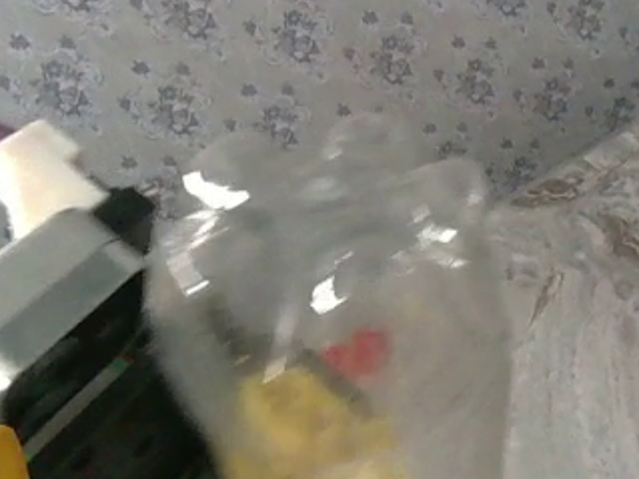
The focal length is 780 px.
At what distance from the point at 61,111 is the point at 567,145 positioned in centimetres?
46.9

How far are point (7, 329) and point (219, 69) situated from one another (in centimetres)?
49.3

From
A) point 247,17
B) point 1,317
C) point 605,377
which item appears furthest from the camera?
point 247,17

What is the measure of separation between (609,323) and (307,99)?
1.000ft

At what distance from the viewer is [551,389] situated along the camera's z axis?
1.888ft

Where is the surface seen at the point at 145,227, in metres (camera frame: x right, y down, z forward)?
(-0.038, -0.003, 0.180)

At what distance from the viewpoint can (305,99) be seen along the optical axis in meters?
0.66

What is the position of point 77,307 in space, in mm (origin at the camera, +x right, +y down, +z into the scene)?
(-49, 14, 168)

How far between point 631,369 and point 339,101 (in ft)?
1.05

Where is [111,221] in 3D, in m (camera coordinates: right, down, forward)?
(-0.045, -0.004, 0.178)

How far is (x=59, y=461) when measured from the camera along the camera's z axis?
19.8cm

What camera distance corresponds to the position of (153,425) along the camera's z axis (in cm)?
21.8

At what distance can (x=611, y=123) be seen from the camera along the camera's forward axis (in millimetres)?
754

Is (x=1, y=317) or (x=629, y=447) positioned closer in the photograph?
(x=1, y=317)

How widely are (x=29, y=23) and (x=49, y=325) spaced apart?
0.47 metres

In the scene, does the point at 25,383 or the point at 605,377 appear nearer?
the point at 25,383

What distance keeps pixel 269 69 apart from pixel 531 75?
24.5 cm

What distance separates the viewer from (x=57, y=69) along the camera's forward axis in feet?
1.97

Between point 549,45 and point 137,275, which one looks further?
point 549,45

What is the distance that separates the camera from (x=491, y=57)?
67.6 centimetres

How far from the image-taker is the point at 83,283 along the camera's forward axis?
170 mm

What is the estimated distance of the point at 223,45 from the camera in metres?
0.62

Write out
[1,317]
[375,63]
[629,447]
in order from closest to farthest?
[1,317] → [629,447] → [375,63]
